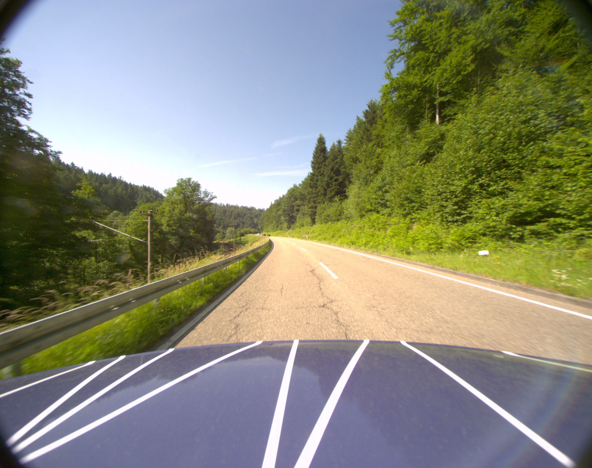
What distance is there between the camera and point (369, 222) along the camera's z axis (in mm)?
21843

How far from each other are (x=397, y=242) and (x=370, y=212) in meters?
13.0

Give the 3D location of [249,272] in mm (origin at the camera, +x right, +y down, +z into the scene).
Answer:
(-2212, 1687, 9659)

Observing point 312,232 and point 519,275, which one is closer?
point 519,275

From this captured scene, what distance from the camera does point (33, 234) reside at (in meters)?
19.2

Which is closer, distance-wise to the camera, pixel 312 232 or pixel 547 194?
pixel 547 194

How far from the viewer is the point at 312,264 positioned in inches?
455

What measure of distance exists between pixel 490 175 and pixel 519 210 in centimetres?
331

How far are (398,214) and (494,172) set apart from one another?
755cm

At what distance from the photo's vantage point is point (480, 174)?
1084cm

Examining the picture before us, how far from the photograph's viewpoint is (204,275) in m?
6.03

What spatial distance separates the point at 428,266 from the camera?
8.56 meters

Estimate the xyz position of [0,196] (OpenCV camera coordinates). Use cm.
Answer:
(-2625, -354, 1838)

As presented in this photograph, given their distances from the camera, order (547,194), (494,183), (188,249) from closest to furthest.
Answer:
(547,194)
(494,183)
(188,249)

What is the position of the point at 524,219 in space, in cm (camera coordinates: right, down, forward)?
(889, -66, 812)

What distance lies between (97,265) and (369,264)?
127 ft

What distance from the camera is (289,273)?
8977 millimetres

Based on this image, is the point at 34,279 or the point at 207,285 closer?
the point at 207,285

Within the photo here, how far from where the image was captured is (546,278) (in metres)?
4.99

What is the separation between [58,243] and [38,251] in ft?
11.4

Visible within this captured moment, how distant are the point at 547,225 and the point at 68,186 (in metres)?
37.4

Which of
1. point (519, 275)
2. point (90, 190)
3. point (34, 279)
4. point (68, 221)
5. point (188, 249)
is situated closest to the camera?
point (519, 275)

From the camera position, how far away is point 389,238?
55.5ft
